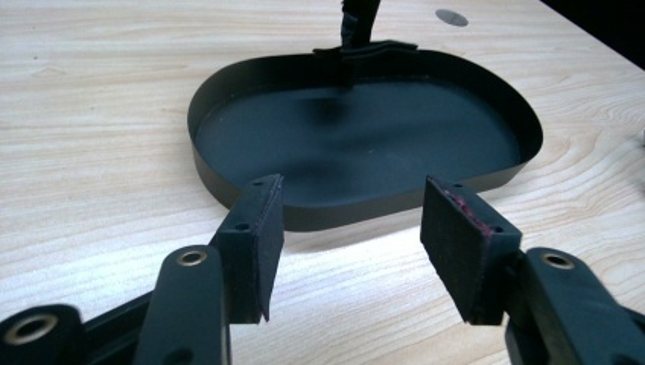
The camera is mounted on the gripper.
The spot at [312, 245] sits 21.0 cm from the camera.
Seen from the camera, the spot at [54, 257] lies at a depth of 17.6 cm.
In this image, the depth of the spot at [385, 268] is roughly 21.0 cm.
The spot at [594, 174] sits 30.8 cm from the camera.
Out of the spot at [548, 93] and the spot at [511, 254], the one further from the camera is the spot at [548, 93].
